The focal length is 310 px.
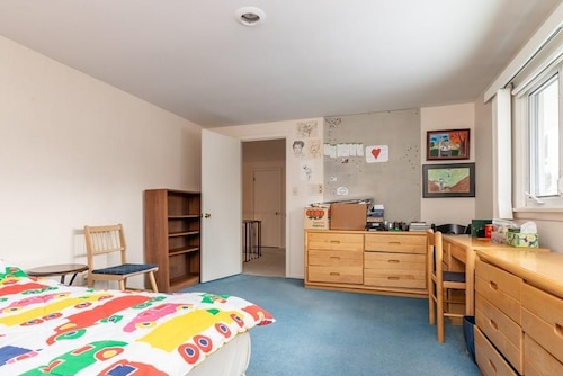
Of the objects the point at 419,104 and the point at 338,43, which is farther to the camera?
the point at 419,104

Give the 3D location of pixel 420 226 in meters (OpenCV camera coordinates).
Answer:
(1.57, 0.45, 3.56)

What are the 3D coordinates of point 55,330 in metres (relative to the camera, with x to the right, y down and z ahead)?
(-0.76, 0.48, 1.01)

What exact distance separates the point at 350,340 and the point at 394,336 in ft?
1.20

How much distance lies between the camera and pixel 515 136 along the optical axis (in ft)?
9.00

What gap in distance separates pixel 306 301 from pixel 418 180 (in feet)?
6.59

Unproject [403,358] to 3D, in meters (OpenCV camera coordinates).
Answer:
(0.80, 1.12, 2.01)

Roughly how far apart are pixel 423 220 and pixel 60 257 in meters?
3.84

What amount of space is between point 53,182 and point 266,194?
5.10 meters

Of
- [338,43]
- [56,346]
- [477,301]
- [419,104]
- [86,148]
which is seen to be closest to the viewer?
[56,346]

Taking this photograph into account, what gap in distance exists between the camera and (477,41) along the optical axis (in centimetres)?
236

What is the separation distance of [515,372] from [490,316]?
0.36m

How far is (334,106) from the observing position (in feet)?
12.6

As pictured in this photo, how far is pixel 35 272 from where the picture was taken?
2121 mm

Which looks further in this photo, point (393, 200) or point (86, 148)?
point (393, 200)

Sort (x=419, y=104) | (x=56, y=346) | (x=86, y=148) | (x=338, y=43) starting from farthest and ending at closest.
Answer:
(x=419, y=104), (x=86, y=148), (x=338, y=43), (x=56, y=346)

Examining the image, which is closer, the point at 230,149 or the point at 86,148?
the point at 86,148

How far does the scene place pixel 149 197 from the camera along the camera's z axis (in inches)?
142

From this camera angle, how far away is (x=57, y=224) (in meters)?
2.59

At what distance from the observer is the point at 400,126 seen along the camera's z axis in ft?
13.1

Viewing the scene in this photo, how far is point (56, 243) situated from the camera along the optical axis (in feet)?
8.43

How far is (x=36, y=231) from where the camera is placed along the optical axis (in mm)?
2414

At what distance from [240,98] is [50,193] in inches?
80.0
